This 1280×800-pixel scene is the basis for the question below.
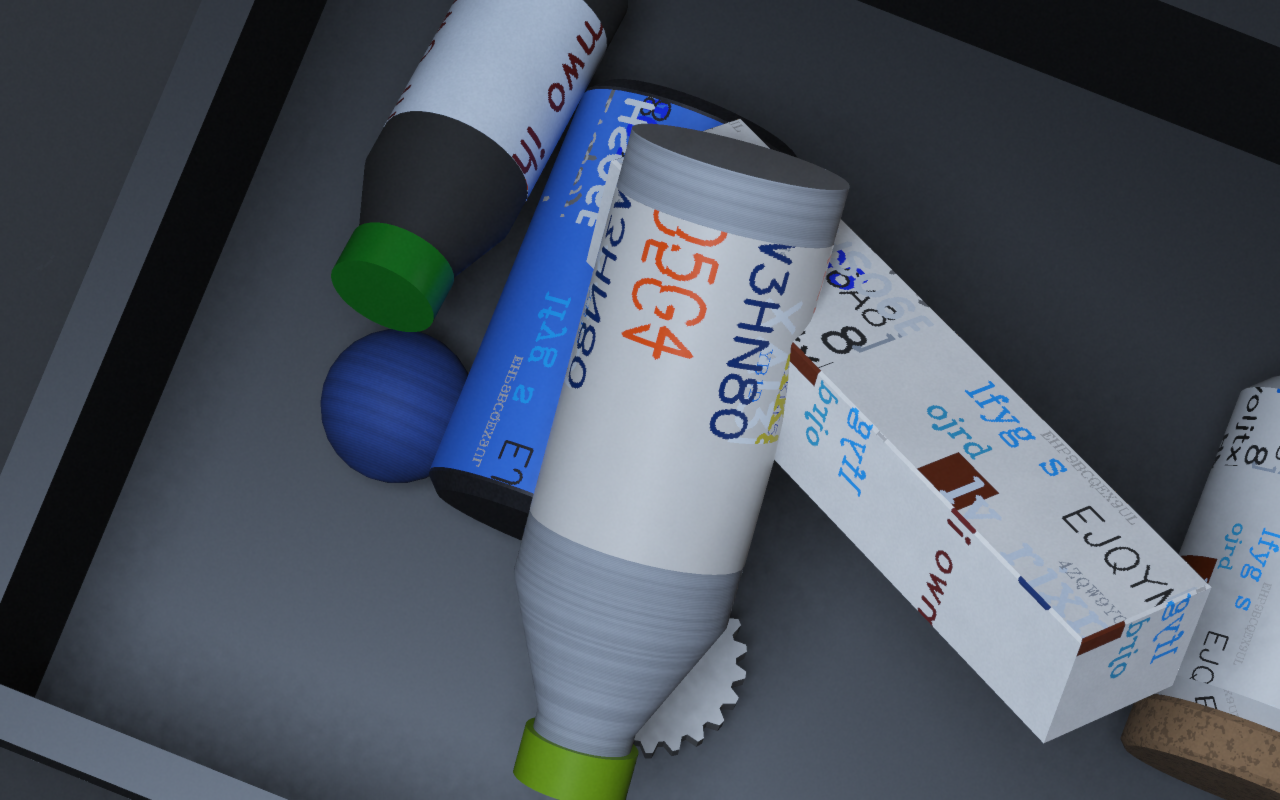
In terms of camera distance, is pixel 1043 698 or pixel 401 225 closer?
pixel 1043 698

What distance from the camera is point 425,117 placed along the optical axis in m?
1.172

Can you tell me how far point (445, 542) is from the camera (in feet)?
4.060

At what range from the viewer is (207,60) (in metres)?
1.138

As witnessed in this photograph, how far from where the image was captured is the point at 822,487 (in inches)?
43.36

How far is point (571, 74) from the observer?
1.193m

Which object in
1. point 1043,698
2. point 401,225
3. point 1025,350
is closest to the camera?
point 1043,698

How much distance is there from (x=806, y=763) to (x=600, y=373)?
18.3 centimetres

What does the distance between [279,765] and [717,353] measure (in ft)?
0.719

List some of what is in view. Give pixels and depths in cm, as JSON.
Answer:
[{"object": "bottle", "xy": [467, 148], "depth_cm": 116.7}, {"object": "box", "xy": [973, 500], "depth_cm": 106.5}]

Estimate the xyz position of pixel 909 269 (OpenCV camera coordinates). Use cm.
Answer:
(7.6, -3.7, 125.0)

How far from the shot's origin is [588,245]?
117.8 centimetres

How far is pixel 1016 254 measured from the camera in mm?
1251

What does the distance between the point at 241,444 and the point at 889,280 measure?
21.8 cm

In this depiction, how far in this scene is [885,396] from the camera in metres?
1.086

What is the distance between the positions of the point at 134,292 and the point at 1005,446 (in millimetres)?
229

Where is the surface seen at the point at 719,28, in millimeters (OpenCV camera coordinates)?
(23, -106, 1260)

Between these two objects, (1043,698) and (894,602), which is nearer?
(1043,698)
